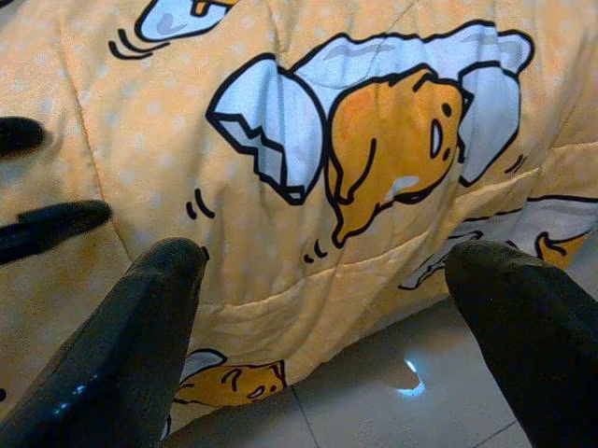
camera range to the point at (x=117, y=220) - 26.3 cm
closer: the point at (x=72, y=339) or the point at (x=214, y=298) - the point at (x=72, y=339)
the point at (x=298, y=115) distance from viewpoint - 30.1 cm
